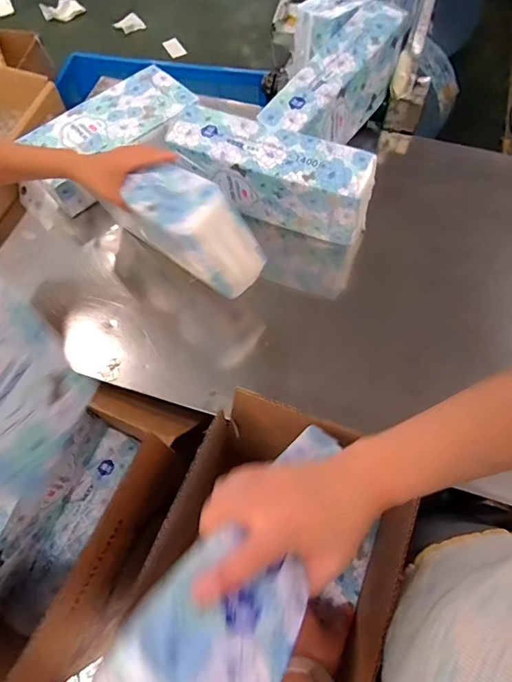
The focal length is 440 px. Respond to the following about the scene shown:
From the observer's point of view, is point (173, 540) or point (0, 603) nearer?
point (173, 540)

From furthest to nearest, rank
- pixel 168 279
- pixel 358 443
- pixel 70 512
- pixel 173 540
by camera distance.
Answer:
pixel 168 279 > pixel 70 512 > pixel 173 540 > pixel 358 443

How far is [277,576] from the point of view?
30.5 centimetres

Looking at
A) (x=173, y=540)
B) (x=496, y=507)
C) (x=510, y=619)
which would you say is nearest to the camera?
(x=510, y=619)

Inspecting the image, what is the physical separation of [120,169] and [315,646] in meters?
0.677

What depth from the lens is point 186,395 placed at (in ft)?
2.417

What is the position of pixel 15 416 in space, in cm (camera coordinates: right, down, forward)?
(-25.3, 7.9, 45.9)

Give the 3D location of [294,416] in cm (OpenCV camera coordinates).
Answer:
(4.9, 9.6, 55.0)

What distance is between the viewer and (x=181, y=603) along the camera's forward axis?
0.847 feet

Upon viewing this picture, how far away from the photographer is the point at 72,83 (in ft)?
5.480

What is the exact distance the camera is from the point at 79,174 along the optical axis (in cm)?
63.7

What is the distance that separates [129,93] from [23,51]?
98.7 centimetres

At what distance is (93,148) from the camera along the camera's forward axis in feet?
2.442

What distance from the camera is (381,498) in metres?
0.346

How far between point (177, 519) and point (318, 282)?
0.608 metres

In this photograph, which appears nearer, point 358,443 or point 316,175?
point 358,443

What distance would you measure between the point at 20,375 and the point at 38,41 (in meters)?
1.634

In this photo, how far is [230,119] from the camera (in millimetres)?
758

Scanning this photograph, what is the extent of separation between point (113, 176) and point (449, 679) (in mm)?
670

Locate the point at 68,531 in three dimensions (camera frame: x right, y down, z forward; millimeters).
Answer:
(-326, 332, 757)

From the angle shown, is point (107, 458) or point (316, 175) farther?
point (107, 458)

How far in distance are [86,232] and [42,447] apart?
0.561 meters

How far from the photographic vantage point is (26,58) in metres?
1.553
